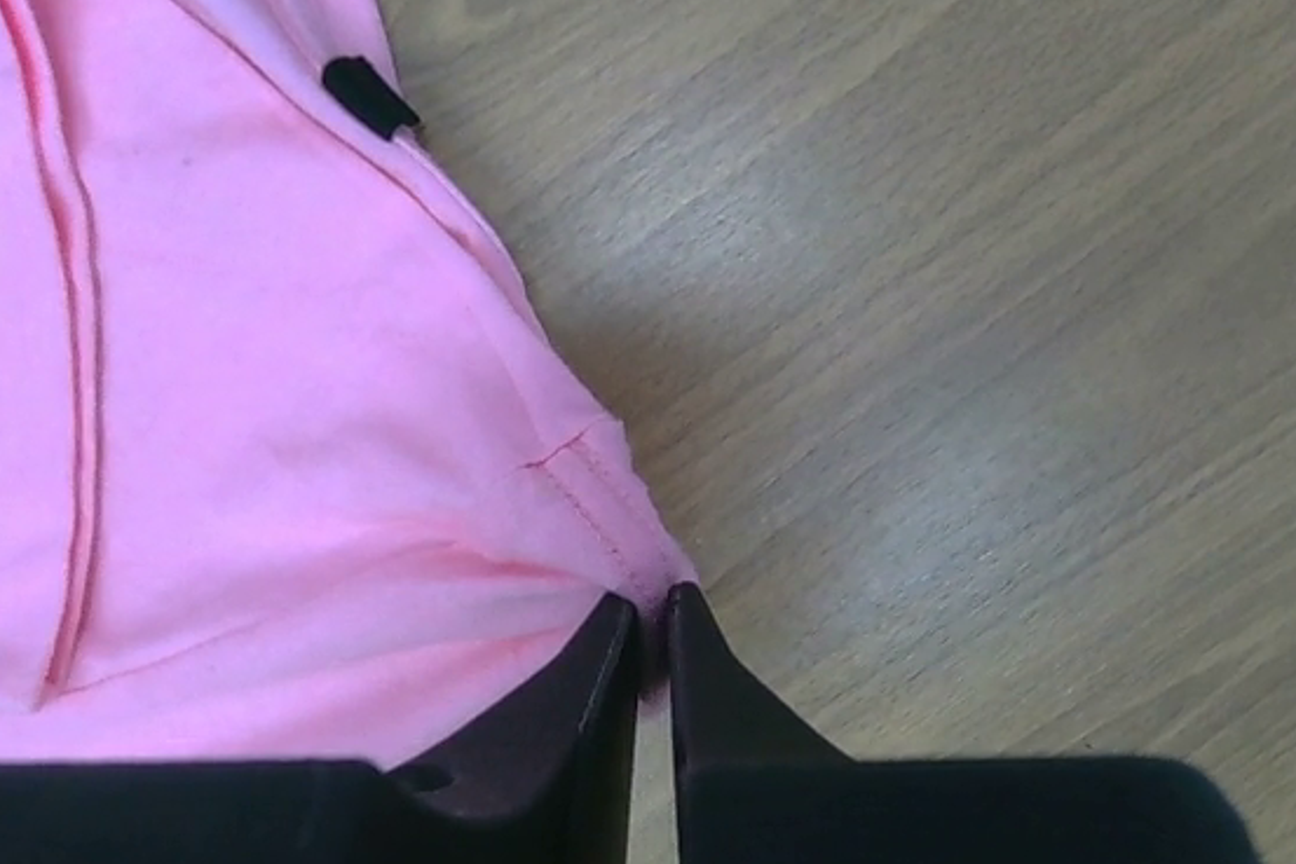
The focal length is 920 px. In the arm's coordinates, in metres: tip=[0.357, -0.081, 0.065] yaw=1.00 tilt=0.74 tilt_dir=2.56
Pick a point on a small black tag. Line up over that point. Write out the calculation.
Small black tag: pixel (350, 78)
Going straight down, the gripper lands at: (653, 569)
Error right in the image ≈ -0.056 m
Error up in the image ≈ 0.092 m
Image right, in the arm's axes = (cos(yaw), sin(yaw)) = (cos(1.00), sin(1.00)) = (0.540, 0.841)
Image up, in the arm's axes = (-sin(yaw), cos(yaw)) = (-0.841, 0.540)
Move = error right · image right + error up · image up = -0.056 · (0.540, 0.841) + 0.092 · (-0.841, 0.540) = (-0.108, 0.003) m
New position = tip + move = (0.357, -0.081) + (-0.108, 0.003) = (0.249, -0.078) m
Distance to move = √((-0.108)² + 0.003²) = 0.108 m
Lined up already (within 0.02 m)? 0.108 ≥ 0.02, so no
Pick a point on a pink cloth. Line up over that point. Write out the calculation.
Pink cloth: pixel (284, 490)
Going straight down, the gripper lands at: (653, 569)
Error right in the image ≈ -0.073 m
Error up in the image ≈ 0.015 m
Image right, in the arm's axes = (cos(yaw), sin(yaw)) = (cos(1.00), sin(1.00)) = (0.540, 0.841)
Image up, in the arm's axes = (-sin(yaw), cos(yaw)) = (-0.841, 0.540)
Move = error right · image right + error up · image up = -0.073 · (0.540, 0.841) + 0.015 · (-0.841, 0.540) = (-0.052, -0.053) m
New position = tip + move = (0.357, -0.081) + (-0.052, -0.053) = (0.305, -0.134) m
Distance to move = √((-0.052)² + (-0.053)²) = 0.074 m
Lined up already (within 0.02 m)? 0.074 ≥ 0.02, so no
